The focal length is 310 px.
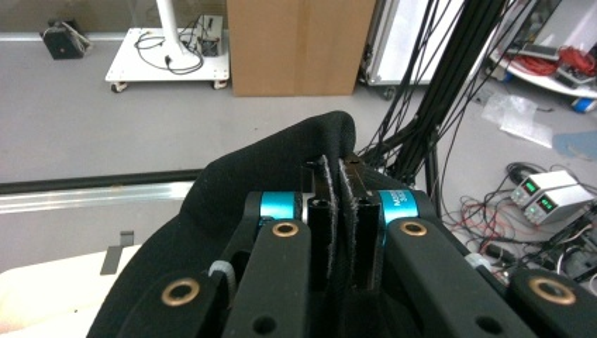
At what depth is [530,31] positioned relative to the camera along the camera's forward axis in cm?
227.2

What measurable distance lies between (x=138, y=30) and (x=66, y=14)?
429mm

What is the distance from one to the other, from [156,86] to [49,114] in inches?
21.37

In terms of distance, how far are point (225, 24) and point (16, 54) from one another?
130.5cm

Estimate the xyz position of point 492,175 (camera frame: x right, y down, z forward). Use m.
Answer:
(1.008, 0.036, 1.585)

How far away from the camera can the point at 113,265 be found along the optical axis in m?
0.441

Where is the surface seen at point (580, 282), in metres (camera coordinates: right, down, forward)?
(1.075, 0.434, 1.160)

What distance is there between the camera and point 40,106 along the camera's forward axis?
1.592m

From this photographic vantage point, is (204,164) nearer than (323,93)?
Yes

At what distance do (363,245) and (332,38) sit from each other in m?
1.735

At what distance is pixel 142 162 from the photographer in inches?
55.09

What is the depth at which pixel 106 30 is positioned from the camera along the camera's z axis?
2107 mm

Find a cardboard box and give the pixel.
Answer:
(303, 45)

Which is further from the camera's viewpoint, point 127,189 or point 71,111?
point 71,111

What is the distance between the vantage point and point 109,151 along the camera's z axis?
1.423 m

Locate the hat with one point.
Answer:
(240,183)

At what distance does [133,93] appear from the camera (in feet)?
5.694

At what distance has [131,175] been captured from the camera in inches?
51.76

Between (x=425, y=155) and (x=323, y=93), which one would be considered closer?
(x=425, y=155)
